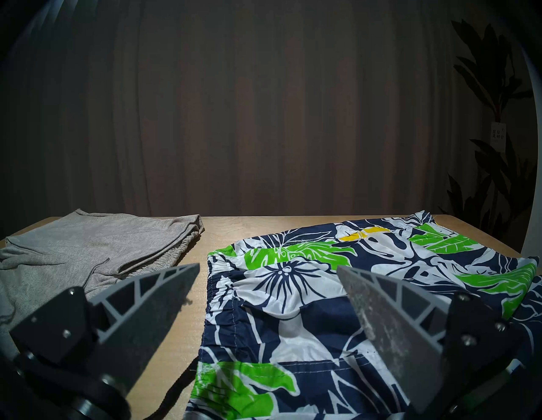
Is the point at (278, 184) or the point at (437, 248) the nearer one?
point at (437, 248)
Estimate depth: the point at (362, 55). Give it in cm. Just the number.
80.1
How far is it from the point at (358, 136) over to the point at (437, 248)? Give it in cm. Just the number.
71.1
